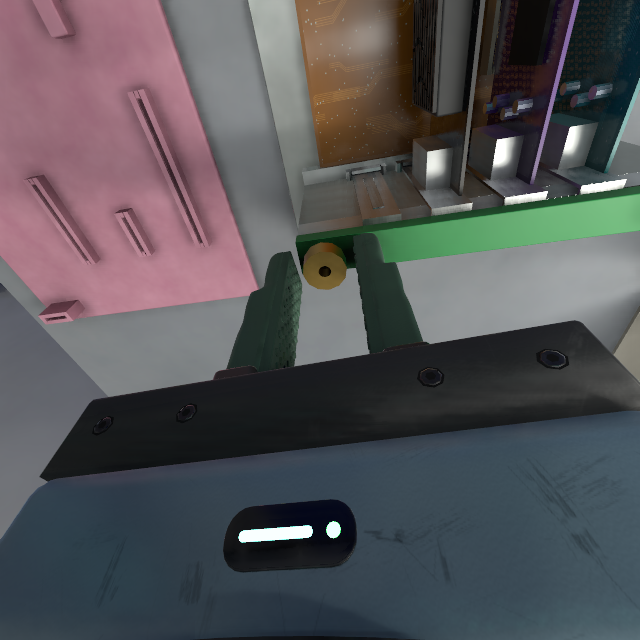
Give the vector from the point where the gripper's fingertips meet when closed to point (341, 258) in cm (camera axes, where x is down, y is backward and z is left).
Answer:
(0.1, 1.2, -0.6)

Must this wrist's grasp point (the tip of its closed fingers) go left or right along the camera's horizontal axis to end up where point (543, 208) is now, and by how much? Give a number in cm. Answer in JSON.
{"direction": "right", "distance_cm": 9.4}

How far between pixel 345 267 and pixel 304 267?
0.018m

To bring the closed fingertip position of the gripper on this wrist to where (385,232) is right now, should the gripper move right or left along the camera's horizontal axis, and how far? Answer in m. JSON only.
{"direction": "right", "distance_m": 0.027}

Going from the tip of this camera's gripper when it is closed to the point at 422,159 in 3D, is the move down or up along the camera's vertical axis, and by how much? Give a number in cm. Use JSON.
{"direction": "up", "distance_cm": 5.5}

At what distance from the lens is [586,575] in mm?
34

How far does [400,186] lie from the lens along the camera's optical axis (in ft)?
0.595

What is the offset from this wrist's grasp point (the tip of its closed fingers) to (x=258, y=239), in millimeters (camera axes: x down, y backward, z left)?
(-37, -103, 52)

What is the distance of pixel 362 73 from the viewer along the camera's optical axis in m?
0.177

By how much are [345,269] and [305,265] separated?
0.018 metres

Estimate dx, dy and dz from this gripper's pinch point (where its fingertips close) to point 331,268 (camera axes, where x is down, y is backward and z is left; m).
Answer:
(0.005, 0.008, -0.002)

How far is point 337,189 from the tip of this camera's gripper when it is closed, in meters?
0.070

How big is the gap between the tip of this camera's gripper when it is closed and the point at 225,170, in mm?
125

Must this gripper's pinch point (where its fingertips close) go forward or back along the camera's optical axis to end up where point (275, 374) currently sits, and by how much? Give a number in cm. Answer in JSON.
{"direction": "back", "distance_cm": 8.1}

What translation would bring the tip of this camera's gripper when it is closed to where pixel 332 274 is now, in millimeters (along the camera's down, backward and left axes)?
(7, 7, -3)

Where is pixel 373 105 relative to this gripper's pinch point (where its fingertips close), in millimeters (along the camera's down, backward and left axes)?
(-99, -37, -29)

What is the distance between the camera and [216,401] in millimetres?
68

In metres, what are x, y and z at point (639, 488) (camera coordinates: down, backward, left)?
(0.020, -0.038, -0.039)

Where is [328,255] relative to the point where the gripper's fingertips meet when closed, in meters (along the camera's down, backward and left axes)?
(0.000, 0.013, -0.001)

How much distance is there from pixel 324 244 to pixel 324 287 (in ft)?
0.064
